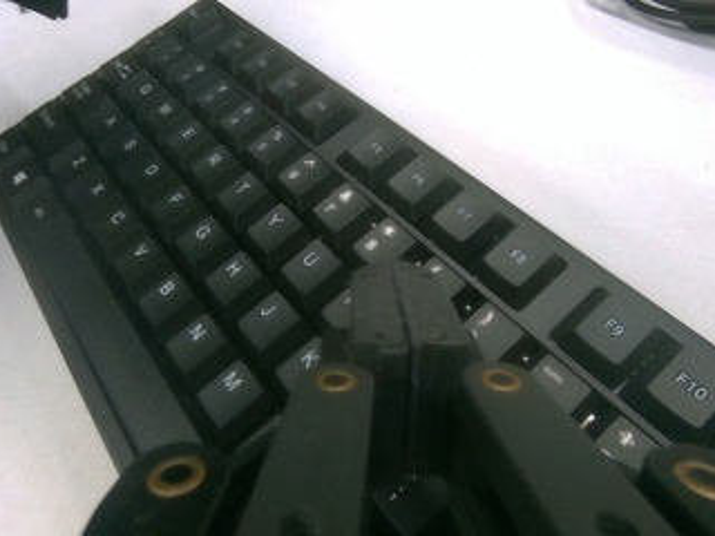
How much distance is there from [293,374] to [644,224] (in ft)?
0.38

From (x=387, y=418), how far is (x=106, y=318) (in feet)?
0.35

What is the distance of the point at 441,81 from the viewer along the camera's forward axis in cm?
19.8

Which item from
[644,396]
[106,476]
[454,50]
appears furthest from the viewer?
[454,50]

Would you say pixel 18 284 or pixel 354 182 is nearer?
pixel 354 182

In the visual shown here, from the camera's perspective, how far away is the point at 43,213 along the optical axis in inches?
6.73

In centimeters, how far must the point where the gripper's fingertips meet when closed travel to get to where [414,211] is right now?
3.8

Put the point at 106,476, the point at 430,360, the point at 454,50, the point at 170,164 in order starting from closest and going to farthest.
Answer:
the point at 430,360, the point at 106,476, the point at 170,164, the point at 454,50

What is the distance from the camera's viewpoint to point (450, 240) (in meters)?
0.13

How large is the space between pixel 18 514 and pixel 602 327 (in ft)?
0.55

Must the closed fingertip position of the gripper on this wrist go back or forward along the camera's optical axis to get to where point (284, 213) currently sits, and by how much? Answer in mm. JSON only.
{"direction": "forward", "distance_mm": 36}

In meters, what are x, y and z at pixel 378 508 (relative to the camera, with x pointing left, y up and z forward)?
(-0.005, -0.052, 0.105)

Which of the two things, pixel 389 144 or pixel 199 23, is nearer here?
pixel 389 144

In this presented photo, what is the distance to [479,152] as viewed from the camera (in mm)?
177

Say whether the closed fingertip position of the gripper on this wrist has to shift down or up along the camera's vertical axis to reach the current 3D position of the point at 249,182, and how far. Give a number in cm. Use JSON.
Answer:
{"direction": "up", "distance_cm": 3.5}

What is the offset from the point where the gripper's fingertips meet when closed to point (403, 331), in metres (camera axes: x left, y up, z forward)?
(-0.001, -0.004, -0.033)

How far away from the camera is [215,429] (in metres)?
0.12

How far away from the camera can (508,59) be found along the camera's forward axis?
0.20m

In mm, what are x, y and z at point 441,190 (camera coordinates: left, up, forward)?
(-24, 23, 143)

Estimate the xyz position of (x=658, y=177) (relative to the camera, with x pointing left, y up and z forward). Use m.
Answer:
(-0.098, 0.030, 0.160)

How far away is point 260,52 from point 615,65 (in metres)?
0.14

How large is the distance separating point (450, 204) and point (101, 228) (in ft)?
0.38

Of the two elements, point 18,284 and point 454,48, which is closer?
point 18,284

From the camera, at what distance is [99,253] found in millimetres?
162

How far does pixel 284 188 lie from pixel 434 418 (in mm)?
98

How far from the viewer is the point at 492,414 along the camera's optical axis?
6.2 cm

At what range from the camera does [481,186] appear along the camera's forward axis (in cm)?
14.3
